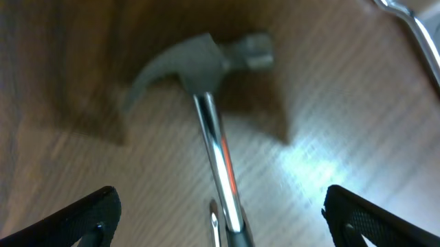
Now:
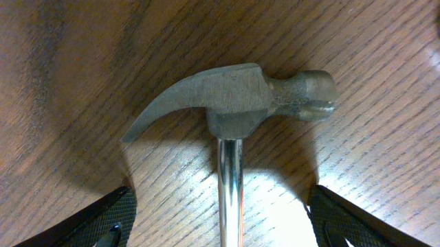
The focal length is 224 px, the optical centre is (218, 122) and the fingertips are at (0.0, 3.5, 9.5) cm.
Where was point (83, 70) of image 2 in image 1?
[85, 66]
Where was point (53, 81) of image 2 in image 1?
[65, 79]
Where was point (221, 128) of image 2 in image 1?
[191, 87]
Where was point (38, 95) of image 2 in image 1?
[56, 92]
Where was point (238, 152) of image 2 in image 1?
[212, 107]
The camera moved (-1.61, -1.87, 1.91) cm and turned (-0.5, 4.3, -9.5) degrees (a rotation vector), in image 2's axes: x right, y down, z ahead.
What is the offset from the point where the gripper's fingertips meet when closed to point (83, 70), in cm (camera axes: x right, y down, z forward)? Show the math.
Same point in image 1: (85, 66)
Lens distortion: small
Without the rotation = (85, 66) rotated by (0.5, -4.3, 9.5) degrees = (73, 37)
Shift in y = 37 - 70 = -33 px
Pixels from centre = 37 - 122 = -85 px
Depth = (focal length * move down - pixels from centre * move ahead) / shift = (224 * (-1.87) - (-85) * 1.91) / (-33) = (-418.88 - (-162.35)) / (-33) = -256.53 / (-33) = 7.8 cm
Right of the camera = (x - centre x) * depth / focal length = (83 - 218) * 7.8 / 224 = -4.7 cm
Down from the camera = (y - centre y) * depth / focal length = (70 - 122) * 7.8 / 224 = -1.8 cm
From the fingertips = (right, down, depth) - fingertips = (-4.7, -1.8, 7.8) - (0.0, 3.5, 9.5) = (-4.7, -5.3, -1.7) cm
Would the fingertips close on that exact spot? no
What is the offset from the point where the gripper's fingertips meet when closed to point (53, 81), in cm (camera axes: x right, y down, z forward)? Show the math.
Same point in image 1: (65, 79)
Lens distortion: small
Without the rotation = (65, 79) rotated by (0.5, -4.3, 9.5) degrees = (49, 47)
Shift in y = 47 - 81 = -34 px
Pixels from centre = 47 - 122 = -75 px
Depth = (focal length * move down - pixels from centre * move ahead) / shift = (224 * (-1.87) - (-75) * 1.91) / (-34) = (-418.88 - (-143.25)) / (-34) = -275.63 / (-34) = 8.1 cm
Right of the camera = (x - centre x) * depth / focal length = (53 - 218) * 8.1 / 224 = -6.0 cm
Down from the camera = (y - centre y) * depth / focal length = (81 - 122) * 8.1 / 224 = -1.5 cm
From the fingertips = (right, down, depth) - fingertips = (-6.0, -1.5, 8.1) - (0.0, 3.5, 9.5) = (-6.0, -5.0, -1.4) cm
Would the fingertips close on that exact spot? no
